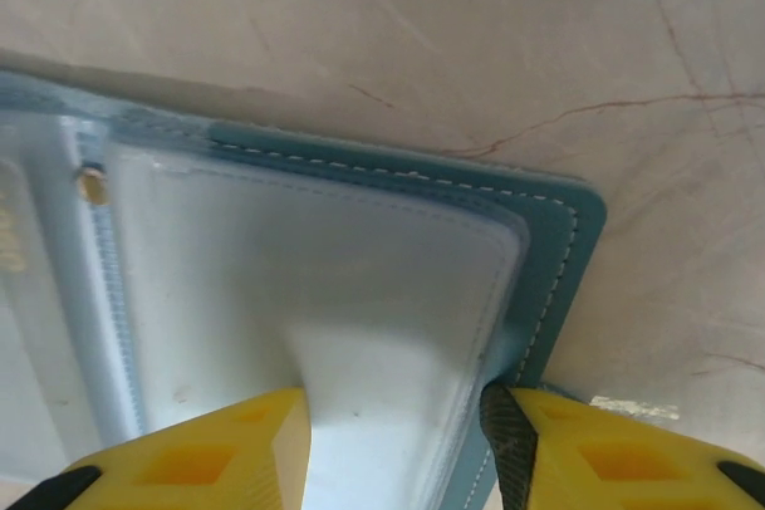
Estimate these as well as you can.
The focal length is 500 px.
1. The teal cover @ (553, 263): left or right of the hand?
I'm going with right.
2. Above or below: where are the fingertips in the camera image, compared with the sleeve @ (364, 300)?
The fingertips appear below the sleeve @ (364, 300) in the camera image.
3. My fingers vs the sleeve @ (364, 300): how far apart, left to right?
Just about 0.7 centimetres to the left.
